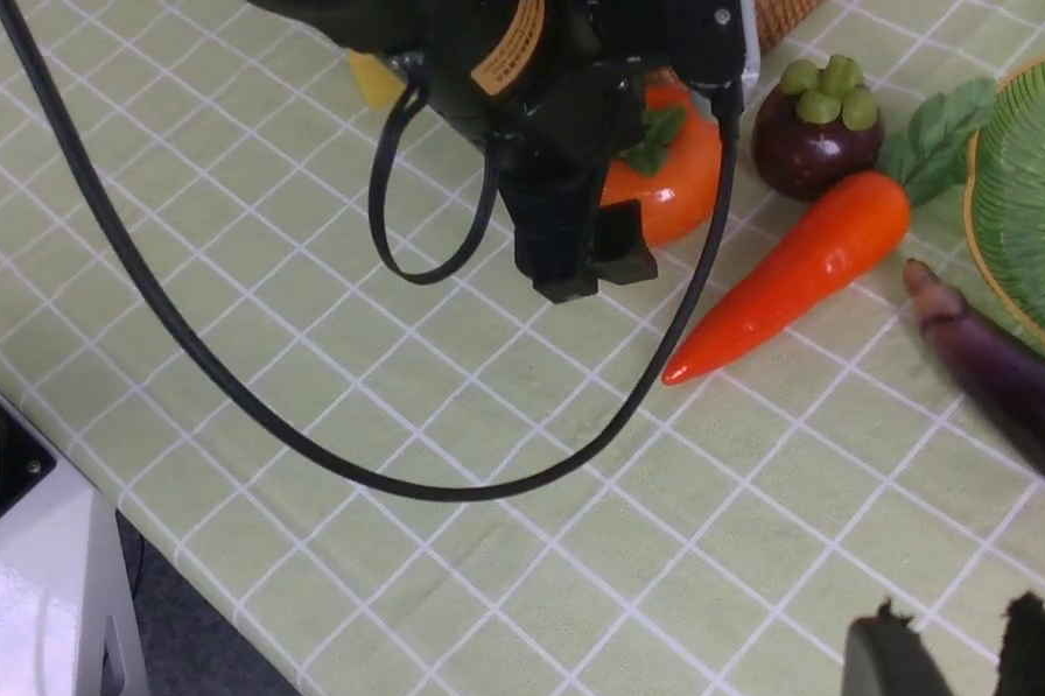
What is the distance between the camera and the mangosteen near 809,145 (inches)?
Maybe 20.3 inches.
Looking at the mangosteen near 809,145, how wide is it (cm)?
I'd estimate 6.4 centimeters.
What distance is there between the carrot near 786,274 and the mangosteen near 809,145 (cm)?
It comes to 7.0 centimeters.
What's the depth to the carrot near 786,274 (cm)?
Looks like 49.8 centimeters.
